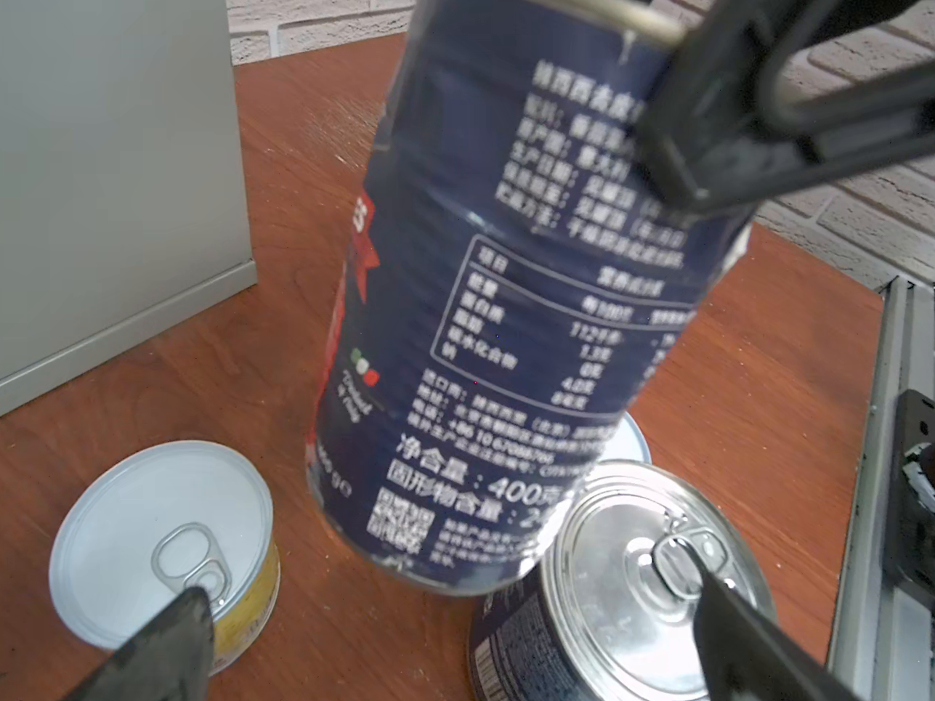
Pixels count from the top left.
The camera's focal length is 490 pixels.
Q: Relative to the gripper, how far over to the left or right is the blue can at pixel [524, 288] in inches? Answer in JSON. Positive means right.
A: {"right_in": 0.5}
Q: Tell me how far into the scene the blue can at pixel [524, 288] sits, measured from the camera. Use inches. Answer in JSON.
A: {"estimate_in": 3.0}
